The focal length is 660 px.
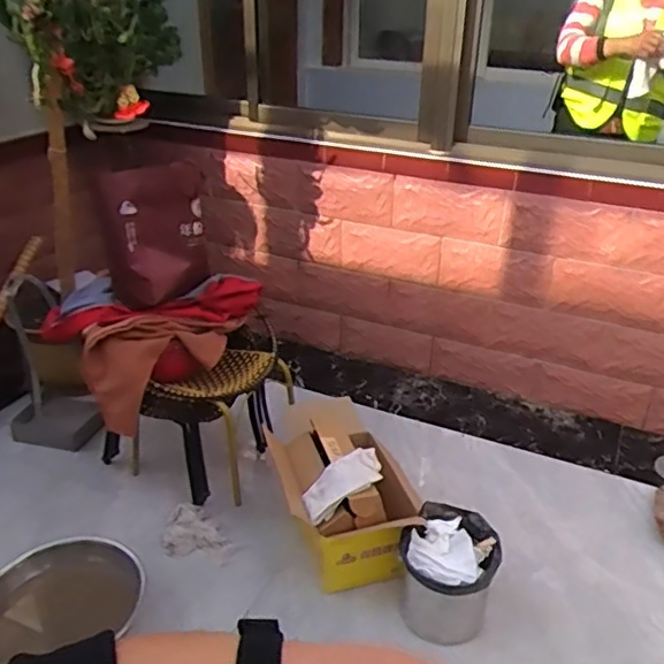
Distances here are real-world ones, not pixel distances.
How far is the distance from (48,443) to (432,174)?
157.6cm

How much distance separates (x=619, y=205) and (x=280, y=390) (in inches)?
47.78

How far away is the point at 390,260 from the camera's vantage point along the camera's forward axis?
2.542 meters

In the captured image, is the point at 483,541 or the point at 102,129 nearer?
the point at 483,541

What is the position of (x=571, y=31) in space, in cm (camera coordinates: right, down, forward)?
(79.3, -99.5, 219.3)

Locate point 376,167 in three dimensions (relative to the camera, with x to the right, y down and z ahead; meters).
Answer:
(0.162, -0.594, 2.391)

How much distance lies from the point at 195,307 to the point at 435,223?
1.026 meters

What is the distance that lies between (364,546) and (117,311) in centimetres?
85.8

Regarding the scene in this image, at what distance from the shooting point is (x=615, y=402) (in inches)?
94.84

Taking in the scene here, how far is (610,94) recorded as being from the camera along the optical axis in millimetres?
2201

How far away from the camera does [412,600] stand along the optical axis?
5.096 feet

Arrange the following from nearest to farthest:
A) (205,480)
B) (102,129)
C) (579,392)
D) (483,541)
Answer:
(483,541) < (205,480) < (102,129) < (579,392)

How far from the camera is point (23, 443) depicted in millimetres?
2087

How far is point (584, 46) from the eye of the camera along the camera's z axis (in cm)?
217.0

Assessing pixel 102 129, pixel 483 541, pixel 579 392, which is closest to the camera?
pixel 483 541

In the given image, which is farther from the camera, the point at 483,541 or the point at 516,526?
the point at 516,526

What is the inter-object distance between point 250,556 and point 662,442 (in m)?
1.522

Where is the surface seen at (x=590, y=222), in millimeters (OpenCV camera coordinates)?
(842, -356, 2144)

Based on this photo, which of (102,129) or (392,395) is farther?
(392,395)

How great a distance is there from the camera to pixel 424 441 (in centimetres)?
233.9

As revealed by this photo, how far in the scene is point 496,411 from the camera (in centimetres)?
244.8

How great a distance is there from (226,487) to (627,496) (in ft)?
4.072

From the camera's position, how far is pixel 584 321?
2.297 metres
